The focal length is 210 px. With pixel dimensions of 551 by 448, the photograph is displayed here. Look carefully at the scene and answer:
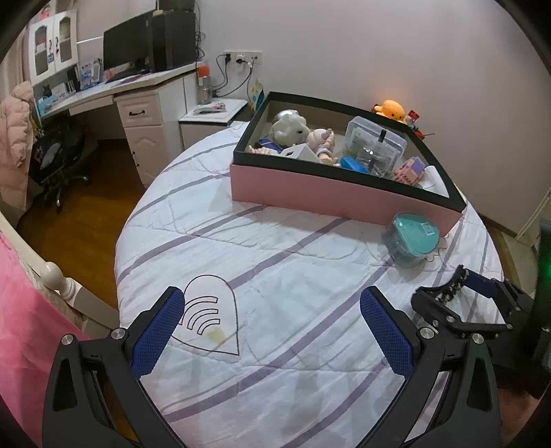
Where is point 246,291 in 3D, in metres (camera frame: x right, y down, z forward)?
(-0.018, 0.050, 0.159)

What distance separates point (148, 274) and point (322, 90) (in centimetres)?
135.4

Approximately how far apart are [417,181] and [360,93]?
119.5cm

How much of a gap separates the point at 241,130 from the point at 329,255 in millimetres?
259

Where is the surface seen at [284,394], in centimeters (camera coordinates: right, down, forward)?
(0.9, 11.2, 11.0)

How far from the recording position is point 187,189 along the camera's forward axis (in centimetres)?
22.6

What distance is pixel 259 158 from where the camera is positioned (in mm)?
186

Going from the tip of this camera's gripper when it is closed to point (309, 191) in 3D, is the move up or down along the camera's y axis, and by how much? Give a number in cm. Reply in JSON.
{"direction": "up", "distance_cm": 6.9}

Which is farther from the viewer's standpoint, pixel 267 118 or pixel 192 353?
pixel 267 118

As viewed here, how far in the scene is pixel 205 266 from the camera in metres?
0.168

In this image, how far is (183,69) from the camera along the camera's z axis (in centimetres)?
85.4

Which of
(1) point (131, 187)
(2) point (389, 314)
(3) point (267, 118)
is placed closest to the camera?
(2) point (389, 314)

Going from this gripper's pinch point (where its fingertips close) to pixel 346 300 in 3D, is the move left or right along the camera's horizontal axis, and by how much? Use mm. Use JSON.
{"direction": "right", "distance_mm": 63}

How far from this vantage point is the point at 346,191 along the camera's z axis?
195 mm

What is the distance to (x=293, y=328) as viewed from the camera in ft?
0.467

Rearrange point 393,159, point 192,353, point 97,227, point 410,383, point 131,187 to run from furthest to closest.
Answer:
point 131,187 → point 97,227 → point 393,159 → point 192,353 → point 410,383

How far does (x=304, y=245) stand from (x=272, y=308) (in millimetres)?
67

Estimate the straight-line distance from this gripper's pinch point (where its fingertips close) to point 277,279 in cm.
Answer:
3.8

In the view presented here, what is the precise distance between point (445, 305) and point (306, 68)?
4.409ft

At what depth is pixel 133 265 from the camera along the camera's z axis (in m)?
0.160

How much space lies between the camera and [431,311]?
0.395 feet

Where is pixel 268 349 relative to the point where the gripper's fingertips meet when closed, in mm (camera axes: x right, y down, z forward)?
(-1, 51, 0)

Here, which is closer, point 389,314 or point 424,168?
point 389,314

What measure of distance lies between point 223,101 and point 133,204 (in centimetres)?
87.3

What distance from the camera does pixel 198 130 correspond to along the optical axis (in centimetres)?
104.3

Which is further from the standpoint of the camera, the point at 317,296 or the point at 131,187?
the point at 131,187

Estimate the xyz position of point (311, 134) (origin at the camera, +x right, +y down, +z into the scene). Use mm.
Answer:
(54, -123, 260)
